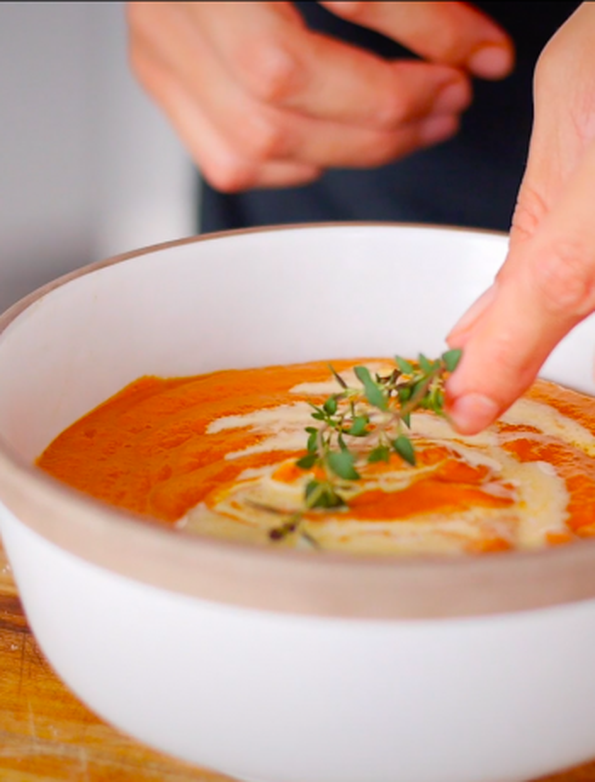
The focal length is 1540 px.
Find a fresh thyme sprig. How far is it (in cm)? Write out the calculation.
Pixel: (364, 430)
Opposite edges: (269, 536), (447, 351)
Apparent size = √((447 - 269)² + (536 - 351)²) = 257 px
Actual size ≈ 5.5 cm
Depth = focal length × actual size / apparent size = 1540 × 5.5 / 257 = 33.0 cm
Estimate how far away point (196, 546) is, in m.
0.255
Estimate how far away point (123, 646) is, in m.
0.272
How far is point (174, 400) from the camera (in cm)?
39.7
